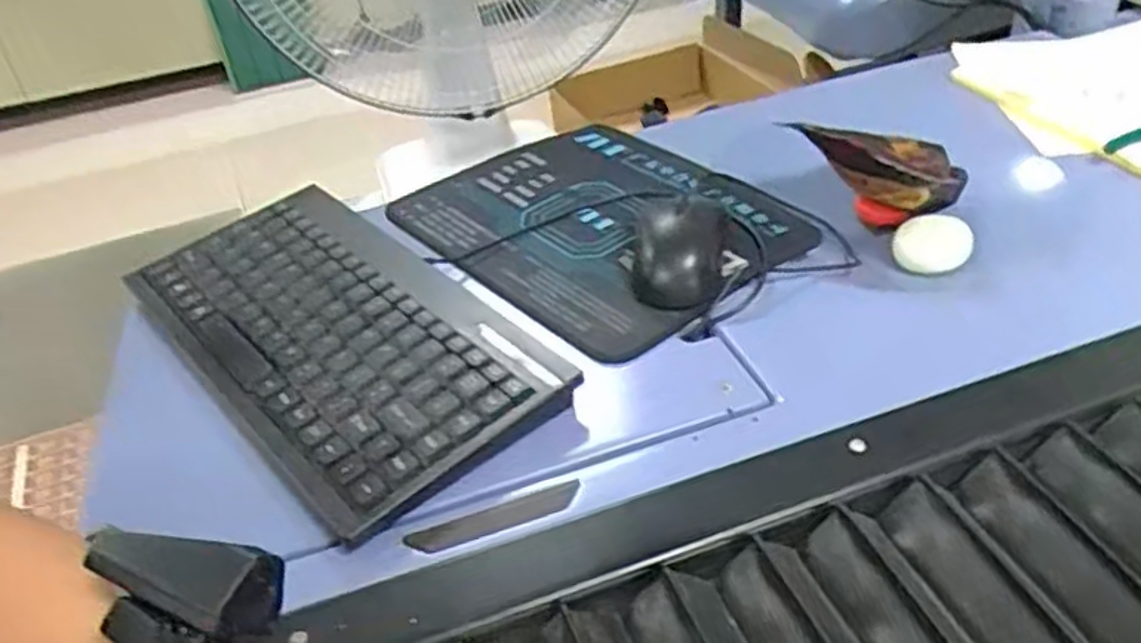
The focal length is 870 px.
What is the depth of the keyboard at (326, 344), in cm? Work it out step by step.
Endpoints: (256, 210), (470, 472)
True span ≈ 20.2 cm
Span in the image = √((470 - 256)² + (472 - 210)²) = 338 px
Distance from the camera = focal length · true span / span in the image = 870 · 20.2 / 338 = 52.0 cm
